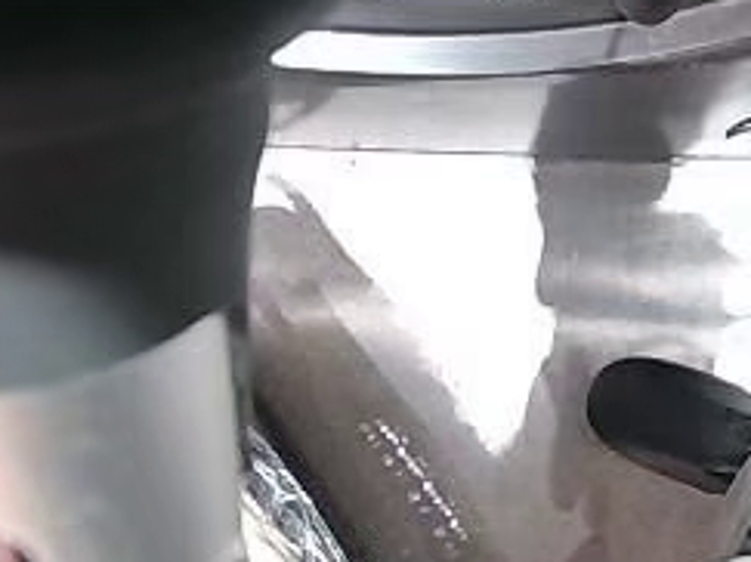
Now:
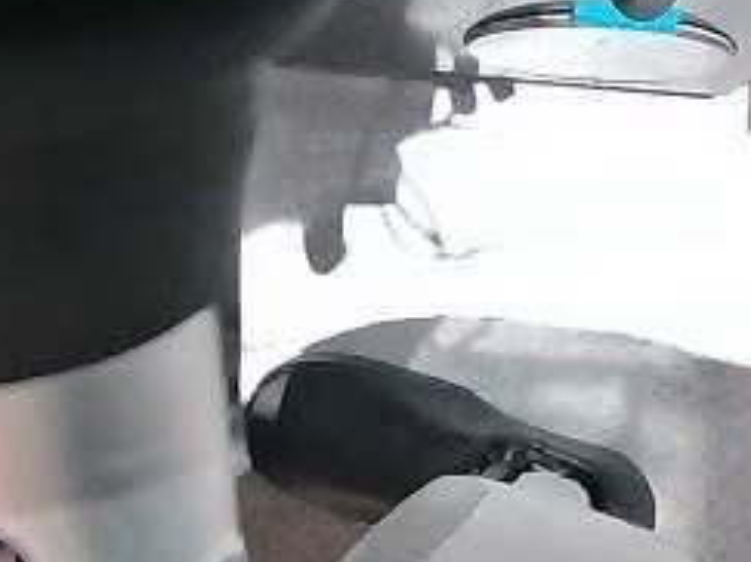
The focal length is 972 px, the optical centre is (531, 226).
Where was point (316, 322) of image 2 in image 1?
[611, 343]
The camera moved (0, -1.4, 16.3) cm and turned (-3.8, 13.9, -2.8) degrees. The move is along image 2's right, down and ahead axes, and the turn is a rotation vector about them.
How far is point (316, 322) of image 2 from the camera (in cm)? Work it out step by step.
Match in image 1: (611, 343)
Lens distortion: small
Without the rotation = (611, 343) rotated by (3.8, -13.9, 2.8) degrees = (370, 277)
Disparity in x = 370 - 316 = 54 px
Pixels from centre = 370 - 531 = -161 px
Depth = (focal length * move right - pixels from centre * move ahead) / disparity = (972 * 0 - (-161) * 16.3) / 54 = (0 - (-2624.3)) / 54 = 2624.3 / 54 = 48.6 cm
